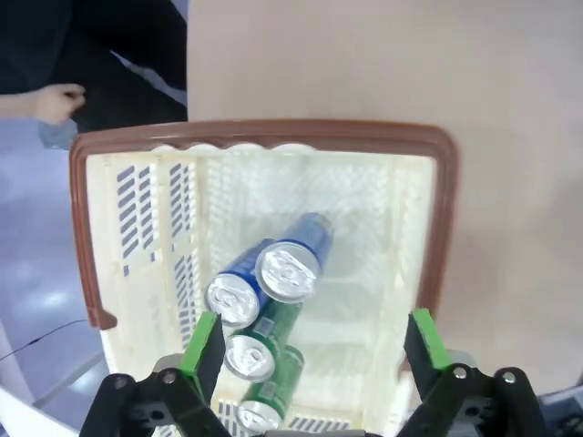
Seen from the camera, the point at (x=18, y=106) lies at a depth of 41.6 cm.
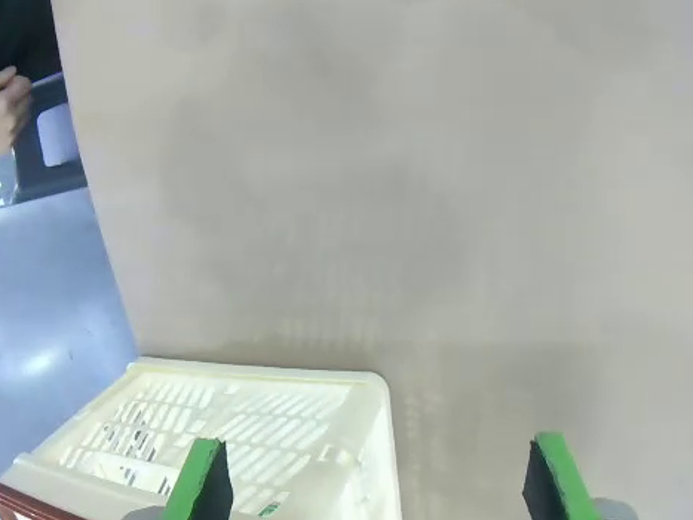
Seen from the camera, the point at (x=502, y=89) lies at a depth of 30.5 cm.
